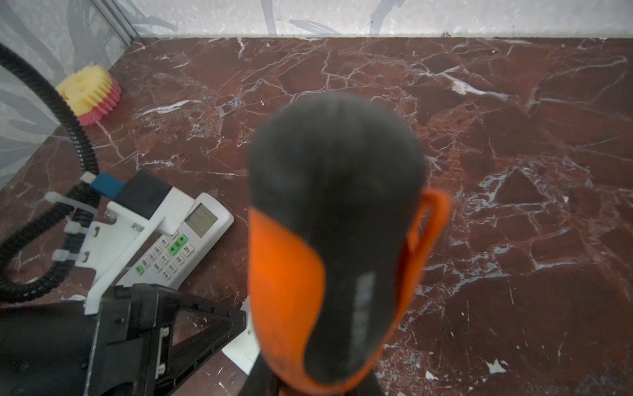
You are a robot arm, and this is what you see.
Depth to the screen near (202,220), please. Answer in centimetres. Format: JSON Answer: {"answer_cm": 26.2}
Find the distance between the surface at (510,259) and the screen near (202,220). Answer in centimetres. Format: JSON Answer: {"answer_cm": 31.6}
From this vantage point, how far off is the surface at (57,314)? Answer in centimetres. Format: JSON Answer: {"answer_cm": 12.7}
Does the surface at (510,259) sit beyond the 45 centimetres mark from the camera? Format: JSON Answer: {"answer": false}
